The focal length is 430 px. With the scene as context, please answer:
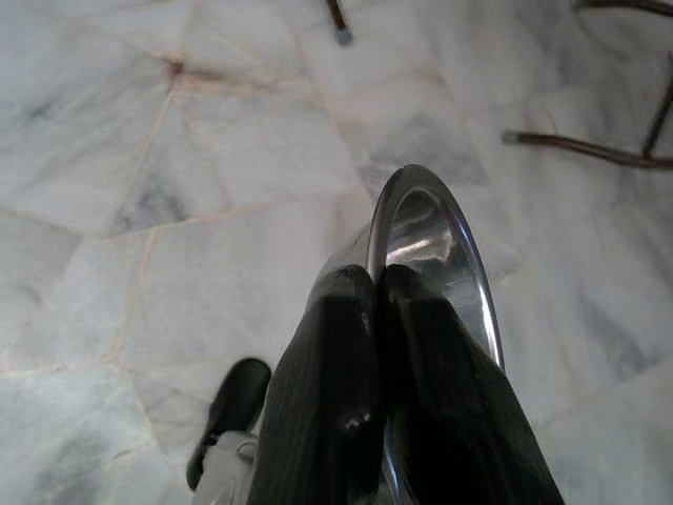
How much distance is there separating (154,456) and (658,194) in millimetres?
1093

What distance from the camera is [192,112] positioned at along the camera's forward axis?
703mm

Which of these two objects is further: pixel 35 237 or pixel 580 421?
pixel 580 421

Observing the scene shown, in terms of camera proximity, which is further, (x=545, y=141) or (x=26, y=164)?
(x=545, y=141)

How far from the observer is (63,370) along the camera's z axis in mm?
588

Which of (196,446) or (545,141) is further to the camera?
(545,141)

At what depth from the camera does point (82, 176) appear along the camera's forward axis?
0.642 m

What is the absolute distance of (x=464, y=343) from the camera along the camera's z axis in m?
0.066

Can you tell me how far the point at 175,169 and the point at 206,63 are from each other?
8.04 inches

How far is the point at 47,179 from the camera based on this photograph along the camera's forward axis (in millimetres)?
629

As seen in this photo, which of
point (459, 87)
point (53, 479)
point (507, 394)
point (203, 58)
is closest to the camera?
point (507, 394)

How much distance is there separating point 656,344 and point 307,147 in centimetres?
80.7

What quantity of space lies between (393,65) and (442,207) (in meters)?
0.738

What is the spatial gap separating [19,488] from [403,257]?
65.3 centimetres

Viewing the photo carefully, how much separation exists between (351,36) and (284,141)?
0.270 metres

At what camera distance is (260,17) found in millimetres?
785

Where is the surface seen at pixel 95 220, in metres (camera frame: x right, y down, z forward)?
(-0.368, -0.047, 0.633)

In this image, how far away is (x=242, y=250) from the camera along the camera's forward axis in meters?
0.676

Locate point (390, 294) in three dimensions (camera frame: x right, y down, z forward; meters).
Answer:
(0.010, 0.008, 0.083)

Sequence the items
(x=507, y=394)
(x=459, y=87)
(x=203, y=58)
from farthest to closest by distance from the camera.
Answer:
(x=459, y=87), (x=203, y=58), (x=507, y=394)

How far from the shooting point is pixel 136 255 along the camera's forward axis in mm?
636

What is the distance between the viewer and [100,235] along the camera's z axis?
0.631 metres

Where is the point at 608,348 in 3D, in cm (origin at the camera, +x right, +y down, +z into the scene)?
(53.0, 19.2, 84.3)
